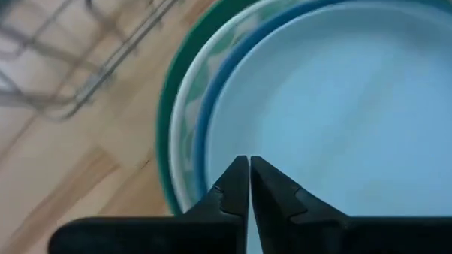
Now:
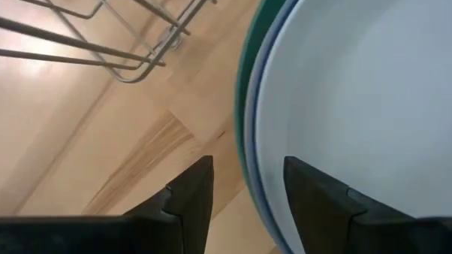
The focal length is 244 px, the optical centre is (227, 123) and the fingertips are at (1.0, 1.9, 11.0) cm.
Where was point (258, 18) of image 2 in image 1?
[176, 62]
